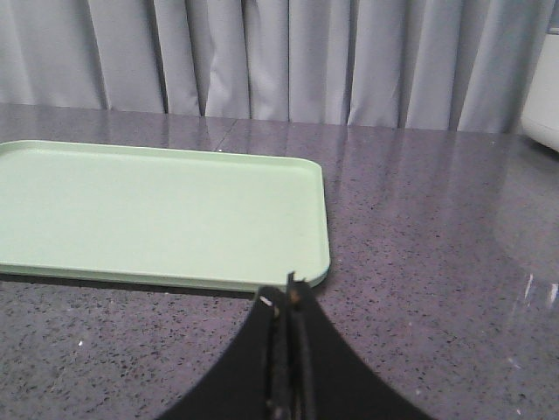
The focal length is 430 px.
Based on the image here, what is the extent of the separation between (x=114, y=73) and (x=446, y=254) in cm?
63.6

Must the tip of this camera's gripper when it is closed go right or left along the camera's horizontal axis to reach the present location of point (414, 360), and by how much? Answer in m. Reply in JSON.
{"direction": "right", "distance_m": 0.071}

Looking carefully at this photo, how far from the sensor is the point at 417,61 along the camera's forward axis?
696 mm

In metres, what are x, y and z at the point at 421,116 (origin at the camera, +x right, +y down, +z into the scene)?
(0.244, -0.140, 0.730)

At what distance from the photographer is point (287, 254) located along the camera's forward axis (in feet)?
1.069

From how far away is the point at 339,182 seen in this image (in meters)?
0.482

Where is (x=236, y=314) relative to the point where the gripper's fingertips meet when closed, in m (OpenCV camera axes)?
(-0.028, 0.038, 0.146)

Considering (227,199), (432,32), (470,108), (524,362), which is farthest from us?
(470,108)

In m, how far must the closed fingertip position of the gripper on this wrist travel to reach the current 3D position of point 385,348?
0.146

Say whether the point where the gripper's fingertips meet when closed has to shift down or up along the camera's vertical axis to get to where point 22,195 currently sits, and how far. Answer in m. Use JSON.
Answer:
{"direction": "up", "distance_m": 0.036}

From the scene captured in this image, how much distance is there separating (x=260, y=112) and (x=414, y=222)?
43.5 centimetres

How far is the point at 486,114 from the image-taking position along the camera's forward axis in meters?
0.724

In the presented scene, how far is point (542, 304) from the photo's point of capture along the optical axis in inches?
11.23

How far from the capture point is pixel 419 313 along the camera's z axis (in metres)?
0.271

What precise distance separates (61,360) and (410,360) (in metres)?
0.184

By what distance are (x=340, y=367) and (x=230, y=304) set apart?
20.5cm

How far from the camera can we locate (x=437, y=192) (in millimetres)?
464

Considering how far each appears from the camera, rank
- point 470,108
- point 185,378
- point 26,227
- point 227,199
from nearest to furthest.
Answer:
point 185,378 < point 26,227 < point 227,199 < point 470,108

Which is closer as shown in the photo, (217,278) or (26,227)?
(217,278)

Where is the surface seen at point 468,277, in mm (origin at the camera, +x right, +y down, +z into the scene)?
(138, 56, 312)

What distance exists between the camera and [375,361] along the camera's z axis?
0.232 meters

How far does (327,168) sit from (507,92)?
388 mm

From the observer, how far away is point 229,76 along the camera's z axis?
29.08 inches

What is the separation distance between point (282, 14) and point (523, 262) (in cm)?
52.9

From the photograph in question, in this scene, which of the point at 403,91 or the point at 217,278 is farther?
the point at 403,91

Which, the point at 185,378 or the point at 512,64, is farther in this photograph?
the point at 512,64

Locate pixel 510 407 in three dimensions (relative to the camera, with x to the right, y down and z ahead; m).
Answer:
(0.112, 0.099, 0.208)
